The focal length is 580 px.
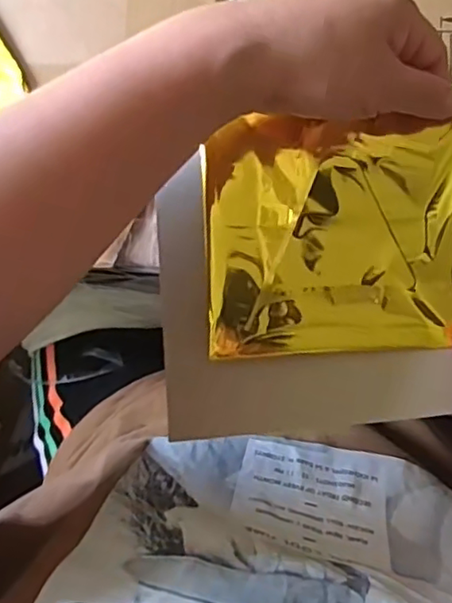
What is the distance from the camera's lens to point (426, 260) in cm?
28.9

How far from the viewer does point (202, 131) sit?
0.818ft

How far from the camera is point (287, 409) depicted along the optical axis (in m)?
0.316

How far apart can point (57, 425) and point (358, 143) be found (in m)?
0.359

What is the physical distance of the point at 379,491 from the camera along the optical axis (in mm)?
353

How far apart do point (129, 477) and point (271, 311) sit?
0.110 meters

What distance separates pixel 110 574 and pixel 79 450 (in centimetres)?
27.6

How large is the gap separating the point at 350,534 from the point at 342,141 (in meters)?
0.210

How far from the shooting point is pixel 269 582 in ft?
0.754

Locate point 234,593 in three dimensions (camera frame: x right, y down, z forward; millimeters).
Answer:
(5, 102, 221)

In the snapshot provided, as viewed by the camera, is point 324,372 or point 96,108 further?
point 324,372

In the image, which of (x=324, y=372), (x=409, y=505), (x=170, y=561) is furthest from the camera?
(x=409, y=505)

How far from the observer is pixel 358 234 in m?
0.292

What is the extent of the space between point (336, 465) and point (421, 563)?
2.96 inches

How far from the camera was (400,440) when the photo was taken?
41.0cm

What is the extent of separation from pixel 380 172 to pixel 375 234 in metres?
0.032

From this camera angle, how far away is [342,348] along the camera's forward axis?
0.302 metres

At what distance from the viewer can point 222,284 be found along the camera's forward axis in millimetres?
295

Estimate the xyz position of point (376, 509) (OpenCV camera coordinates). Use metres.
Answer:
(0.089, 0.119, 0.342)

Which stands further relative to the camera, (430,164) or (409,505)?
(409,505)

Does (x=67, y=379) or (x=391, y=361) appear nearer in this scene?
(x=391, y=361)

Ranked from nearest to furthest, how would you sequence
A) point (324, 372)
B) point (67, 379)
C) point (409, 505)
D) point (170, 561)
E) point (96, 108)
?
point (96, 108), point (170, 561), point (324, 372), point (409, 505), point (67, 379)

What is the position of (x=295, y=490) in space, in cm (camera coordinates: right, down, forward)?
(4.2, 10.8, 34.8)
